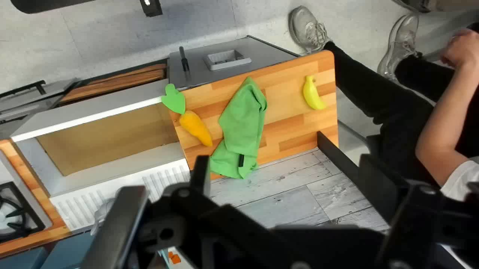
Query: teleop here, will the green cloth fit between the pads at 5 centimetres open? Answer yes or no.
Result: No.
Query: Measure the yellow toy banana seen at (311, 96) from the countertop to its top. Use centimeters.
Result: 2.1 centimetres.
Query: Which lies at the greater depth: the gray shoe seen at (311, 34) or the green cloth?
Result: The gray shoe.
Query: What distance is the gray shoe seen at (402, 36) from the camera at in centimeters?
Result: 117.9 centimetres.
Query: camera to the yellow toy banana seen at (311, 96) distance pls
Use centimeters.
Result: 62.0 centimetres.
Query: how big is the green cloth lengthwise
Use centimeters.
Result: 24.4 centimetres.
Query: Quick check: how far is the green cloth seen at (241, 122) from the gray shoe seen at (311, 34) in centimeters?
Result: 60.5 centimetres.
